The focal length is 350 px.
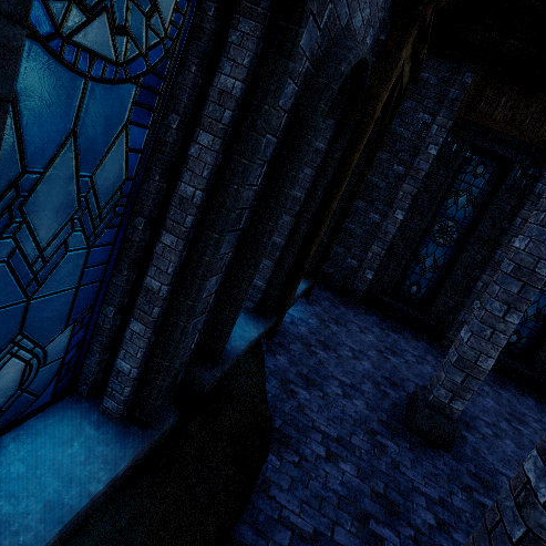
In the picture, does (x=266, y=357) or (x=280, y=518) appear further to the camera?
(x=266, y=357)

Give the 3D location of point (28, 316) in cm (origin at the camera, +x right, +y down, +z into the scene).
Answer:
(-153, 26, 237)

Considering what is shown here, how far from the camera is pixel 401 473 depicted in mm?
4987

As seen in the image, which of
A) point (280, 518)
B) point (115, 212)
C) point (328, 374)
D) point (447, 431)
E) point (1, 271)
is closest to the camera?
point (1, 271)

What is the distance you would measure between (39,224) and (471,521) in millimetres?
5833

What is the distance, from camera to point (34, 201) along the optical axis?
6.48 ft

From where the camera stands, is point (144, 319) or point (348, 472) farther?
point (348, 472)

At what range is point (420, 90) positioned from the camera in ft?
29.4

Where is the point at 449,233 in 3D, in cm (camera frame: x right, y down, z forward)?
(511, -117, 987)

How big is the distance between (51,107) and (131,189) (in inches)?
33.3

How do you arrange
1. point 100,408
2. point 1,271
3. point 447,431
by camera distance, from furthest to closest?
point 447,431 > point 100,408 > point 1,271

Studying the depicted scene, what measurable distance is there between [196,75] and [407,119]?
853 cm

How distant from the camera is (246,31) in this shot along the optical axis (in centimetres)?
219

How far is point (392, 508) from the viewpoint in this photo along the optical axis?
440 centimetres

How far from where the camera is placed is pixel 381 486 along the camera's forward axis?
4644 mm

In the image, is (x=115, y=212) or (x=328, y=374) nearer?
(x=115, y=212)

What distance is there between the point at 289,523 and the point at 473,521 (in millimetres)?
2703

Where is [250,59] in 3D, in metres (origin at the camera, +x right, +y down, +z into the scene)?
(-0.14, -1.41, 2.24)

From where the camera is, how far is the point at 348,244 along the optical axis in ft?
34.4

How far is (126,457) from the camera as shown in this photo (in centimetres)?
305

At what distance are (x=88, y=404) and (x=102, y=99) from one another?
8.29 ft

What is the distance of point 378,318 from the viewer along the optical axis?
33.8 ft

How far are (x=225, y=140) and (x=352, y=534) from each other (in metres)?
4.12
